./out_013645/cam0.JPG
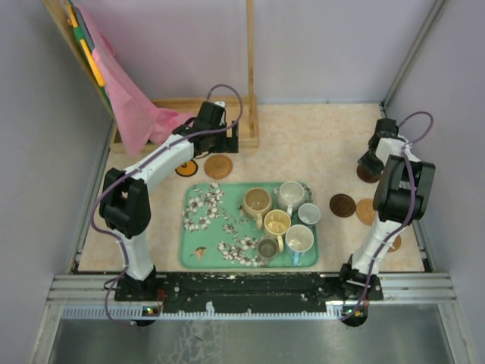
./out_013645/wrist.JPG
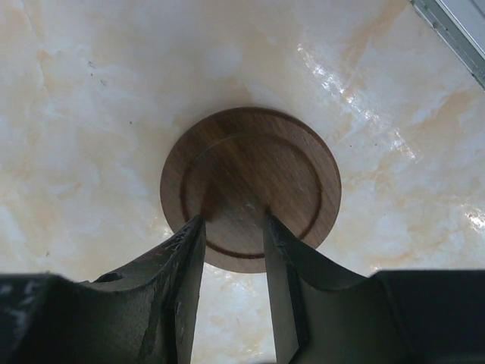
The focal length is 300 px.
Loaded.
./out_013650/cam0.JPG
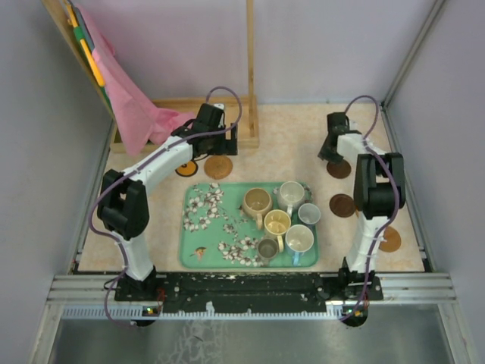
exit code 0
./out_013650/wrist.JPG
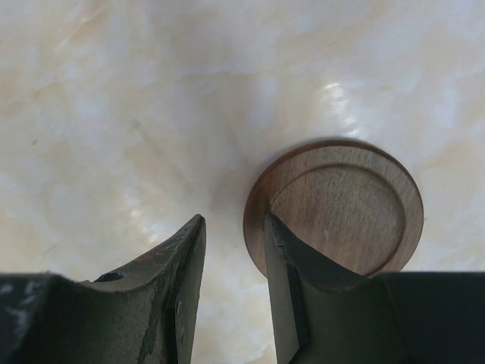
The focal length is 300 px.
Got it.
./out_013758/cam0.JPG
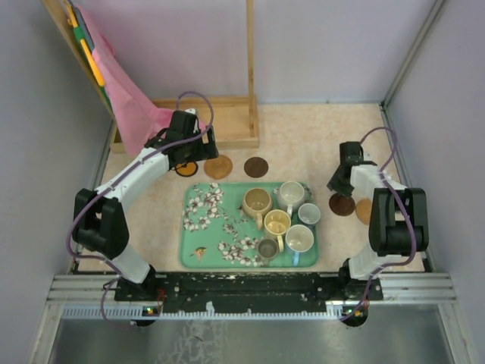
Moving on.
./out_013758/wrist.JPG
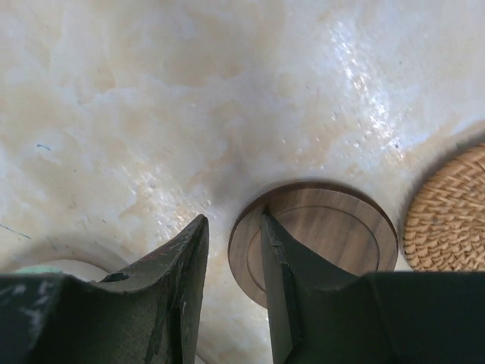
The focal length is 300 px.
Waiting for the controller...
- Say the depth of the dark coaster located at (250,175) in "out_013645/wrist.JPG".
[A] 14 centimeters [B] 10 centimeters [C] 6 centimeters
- A
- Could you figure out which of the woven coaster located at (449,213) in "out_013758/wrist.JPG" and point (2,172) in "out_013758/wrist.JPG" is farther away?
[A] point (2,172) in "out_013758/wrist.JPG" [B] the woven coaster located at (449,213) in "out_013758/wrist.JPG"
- A
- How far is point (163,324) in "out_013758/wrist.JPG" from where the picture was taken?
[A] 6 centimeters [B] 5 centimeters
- A
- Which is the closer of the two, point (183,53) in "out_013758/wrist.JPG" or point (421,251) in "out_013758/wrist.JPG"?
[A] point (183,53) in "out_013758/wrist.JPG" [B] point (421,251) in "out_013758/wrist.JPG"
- A
